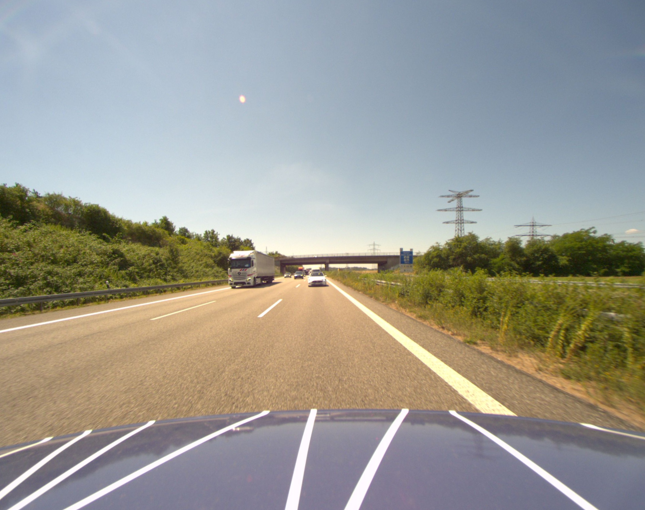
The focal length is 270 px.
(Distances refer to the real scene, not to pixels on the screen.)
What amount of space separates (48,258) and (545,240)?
103 m

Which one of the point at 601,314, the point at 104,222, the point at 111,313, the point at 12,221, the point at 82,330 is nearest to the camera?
the point at 601,314

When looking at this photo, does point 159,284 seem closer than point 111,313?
No

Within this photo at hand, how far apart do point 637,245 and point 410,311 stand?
103 meters

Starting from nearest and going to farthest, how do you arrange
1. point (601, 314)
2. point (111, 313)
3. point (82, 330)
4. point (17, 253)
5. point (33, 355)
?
1. point (601, 314)
2. point (33, 355)
3. point (82, 330)
4. point (111, 313)
5. point (17, 253)

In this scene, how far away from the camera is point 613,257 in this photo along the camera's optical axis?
76615 millimetres

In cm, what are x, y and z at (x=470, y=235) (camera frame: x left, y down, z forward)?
(-4194, -517, 7890)

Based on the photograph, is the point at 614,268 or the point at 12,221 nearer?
the point at 12,221

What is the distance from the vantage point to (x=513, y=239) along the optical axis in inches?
3036

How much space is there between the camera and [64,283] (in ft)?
54.0

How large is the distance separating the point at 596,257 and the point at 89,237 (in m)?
114

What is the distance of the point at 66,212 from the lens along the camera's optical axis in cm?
2683

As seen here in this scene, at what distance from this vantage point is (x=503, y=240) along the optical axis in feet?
269

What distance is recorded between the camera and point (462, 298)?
7.78m

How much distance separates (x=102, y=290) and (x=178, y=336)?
1668 cm

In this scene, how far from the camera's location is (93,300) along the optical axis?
17347 millimetres

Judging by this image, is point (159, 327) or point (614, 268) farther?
point (614, 268)

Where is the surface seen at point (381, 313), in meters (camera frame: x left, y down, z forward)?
(-2.19, 2.21, 10.10)

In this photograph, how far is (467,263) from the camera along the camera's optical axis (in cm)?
7830

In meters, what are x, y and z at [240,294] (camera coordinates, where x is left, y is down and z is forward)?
(6.45, 3.08, 20.59)

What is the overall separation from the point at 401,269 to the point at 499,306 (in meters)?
72.5

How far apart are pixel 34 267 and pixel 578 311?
24.2m

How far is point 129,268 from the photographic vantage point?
24.7m
